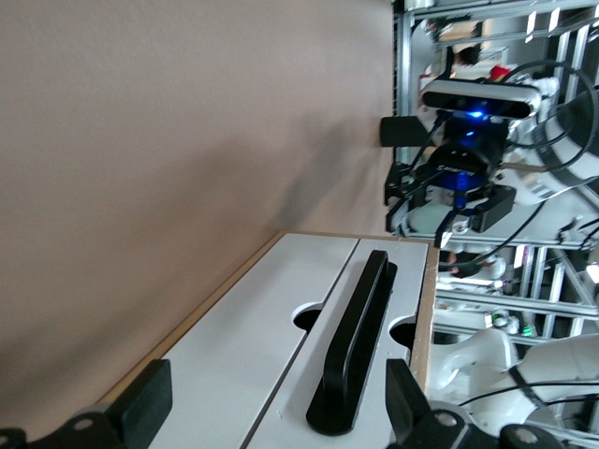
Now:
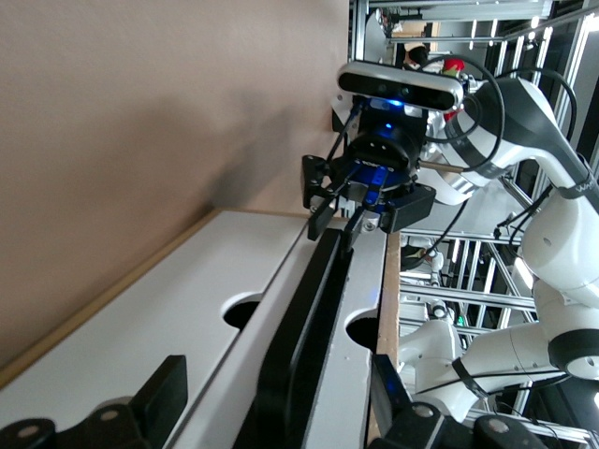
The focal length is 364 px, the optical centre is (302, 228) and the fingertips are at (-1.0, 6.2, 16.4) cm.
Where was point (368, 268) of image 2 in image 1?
[409, 282]
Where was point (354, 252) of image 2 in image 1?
[397, 268]
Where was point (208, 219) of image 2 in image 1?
[274, 241]
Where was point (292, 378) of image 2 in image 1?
[348, 363]
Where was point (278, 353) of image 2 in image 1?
[338, 345]
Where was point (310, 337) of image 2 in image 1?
[360, 337]
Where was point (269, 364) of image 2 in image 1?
[332, 353]
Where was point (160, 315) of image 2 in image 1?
[245, 321]
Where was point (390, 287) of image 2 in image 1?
[427, 298]
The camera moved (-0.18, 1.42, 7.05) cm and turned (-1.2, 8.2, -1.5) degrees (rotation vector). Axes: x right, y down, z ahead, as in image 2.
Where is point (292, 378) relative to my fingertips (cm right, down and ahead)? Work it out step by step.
Match in image 1: (348, 363)
Lens distortion: small
Corrected for the turn = (348, 363) rotated by (1.2, -8.2, 1.5) degrees = (292, 354)
Disparity in y = 354 - 378 = -24 px
Pixels from centre = 354 - 228 = 126 px
Depth = (focal length · move down - pixels from centre · move ahead) / disparity = (364 · 1.42 - 126 · 7.05) / (-24) = (516.88 - 888.3) / (-24) = -371.42 / (-24) = 15.5 cm
Right of the camera = (x - centre x) · depth / focal length = (292 - 302) · 15.5 / 364 = -0.4 cm
Down from the camera = (y - centre y) · depth / focal length = (378 - 228) · 15.5 / 364 = 6.4 cm
Offset = (right, down, depth) - fingertips = (-0.4, 6.4, 15.5) - (-1.0, 6.2, 16.4) = (0.6, 0.2, -0.9) cm
Between the fingers? yes
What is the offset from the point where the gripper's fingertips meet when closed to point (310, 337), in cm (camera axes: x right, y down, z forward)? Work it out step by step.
Match in image 1: (360, 337)
Lens distortion: small
Corrected for the turn = (360, 337) rotated by (1.2, -8.2, 1.5) degrees = (305, 328)
Disparity in y = 328 - 337 = -9 px, too small to triangulate
Depth by eye ≈ 21.3 cm
Right of the camera = (x - centre x) · depth / focal length = (310 - 302) · 21.3 / 364 = 0.5 cm
Down from the camera = (y - centre y) · depth / focal length = (337 - 228) · 21.3 / 364 = 6.4 cm
Offset = (right, down, depth) - fingertips = (0.5, 6.4, 21.3) - (-1.0, 6.2, 16.4) = (1.5, 0.2, 4.9) cm
Between the fingers? no
